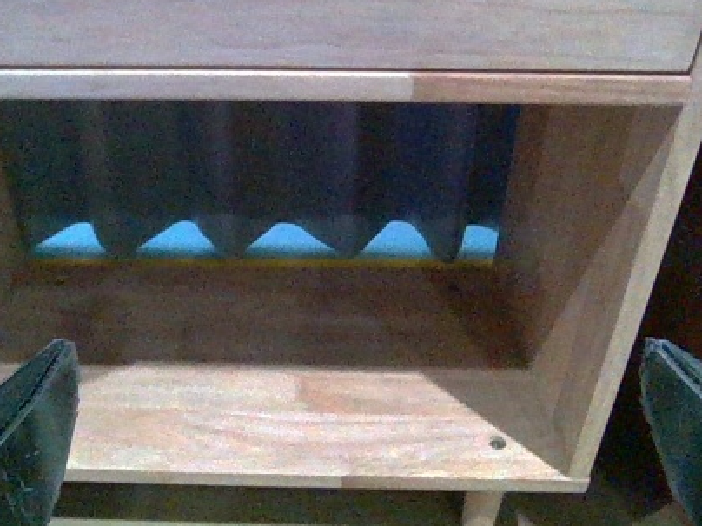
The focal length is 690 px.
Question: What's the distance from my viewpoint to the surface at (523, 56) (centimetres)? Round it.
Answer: about 38 cm

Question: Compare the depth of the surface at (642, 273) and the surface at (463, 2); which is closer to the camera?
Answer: the surface at (463, 2)

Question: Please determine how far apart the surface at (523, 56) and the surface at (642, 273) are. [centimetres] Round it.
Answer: about 18 cm

